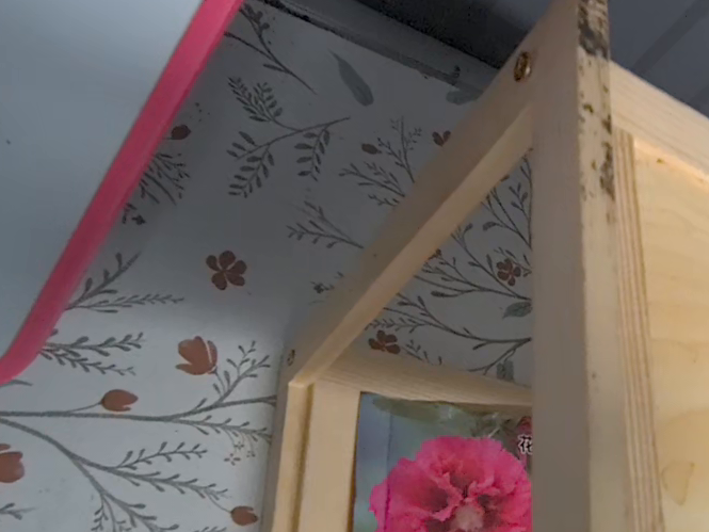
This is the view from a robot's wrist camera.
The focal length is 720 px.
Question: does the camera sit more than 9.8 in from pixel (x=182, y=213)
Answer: Yes.

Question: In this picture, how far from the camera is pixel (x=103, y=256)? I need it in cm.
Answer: 34.1 cm.

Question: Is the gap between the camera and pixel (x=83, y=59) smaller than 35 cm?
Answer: Yes.

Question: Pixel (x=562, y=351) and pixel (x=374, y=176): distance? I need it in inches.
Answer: 11.1 in.

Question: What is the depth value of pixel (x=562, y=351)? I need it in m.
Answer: 0.125 m.

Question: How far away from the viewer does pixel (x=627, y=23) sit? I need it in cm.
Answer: 44.5 cm.

